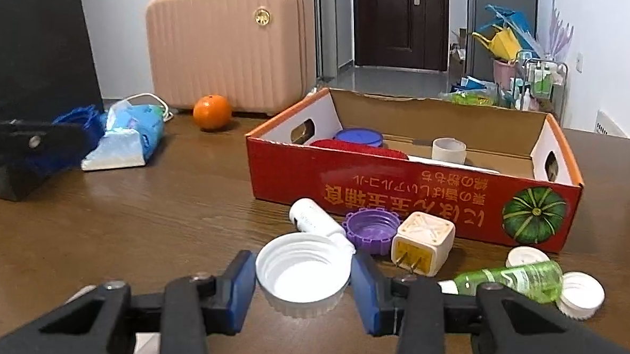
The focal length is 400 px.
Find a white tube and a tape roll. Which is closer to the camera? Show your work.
White tube: pixel (316, 217), depth: about 33.5 cm
Tape roll: pixel (449, 150), depth: about 46.2 cm
Depths: 33.5 < 46.2
Answer: white tube
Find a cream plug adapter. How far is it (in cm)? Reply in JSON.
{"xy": [422, 243], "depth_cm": 28.7}
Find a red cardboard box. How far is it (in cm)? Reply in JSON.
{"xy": [409, 193], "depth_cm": 34.1}
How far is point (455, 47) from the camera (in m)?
3.962
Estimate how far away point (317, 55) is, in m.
3.934
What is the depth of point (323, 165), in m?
0.368
